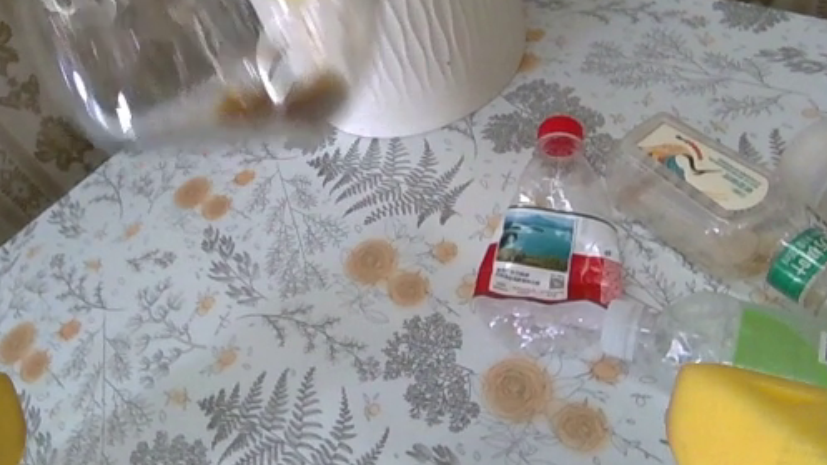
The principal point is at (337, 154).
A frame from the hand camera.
Determine the 3D coordinates of the green label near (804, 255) in the camera frame, defined as x right, y down, z forward, and express them in m.

(0.250, 0.054, 0.345)

